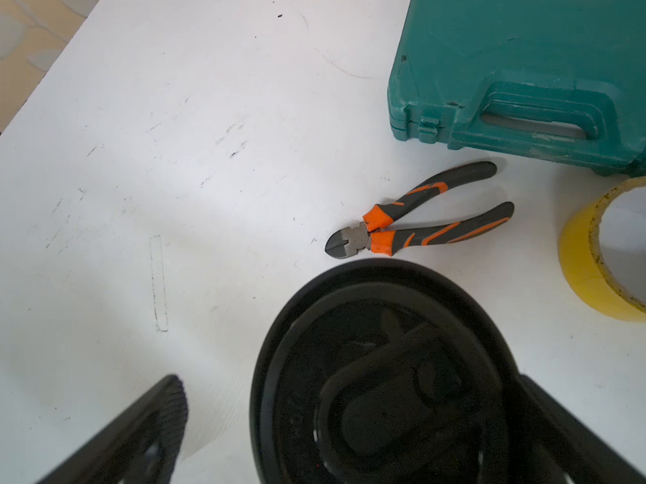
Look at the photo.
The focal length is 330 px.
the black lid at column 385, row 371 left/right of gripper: right
